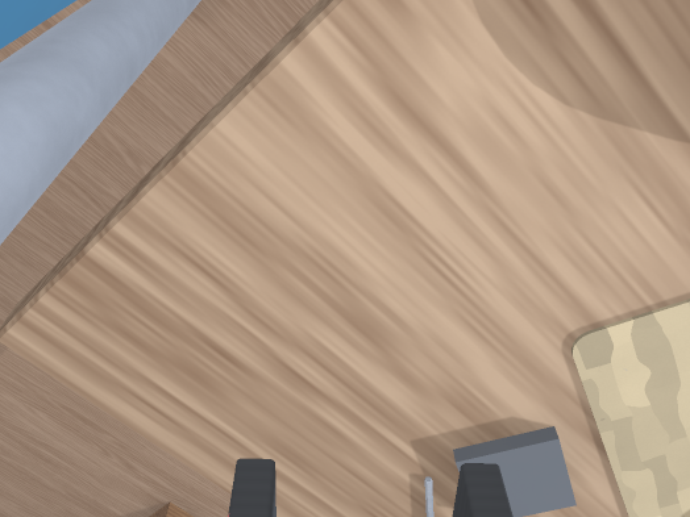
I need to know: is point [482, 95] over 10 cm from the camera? Yes.
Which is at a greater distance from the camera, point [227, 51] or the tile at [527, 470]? Point [227, 51].
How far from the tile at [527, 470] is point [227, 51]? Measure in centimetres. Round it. Just about 95 cm.
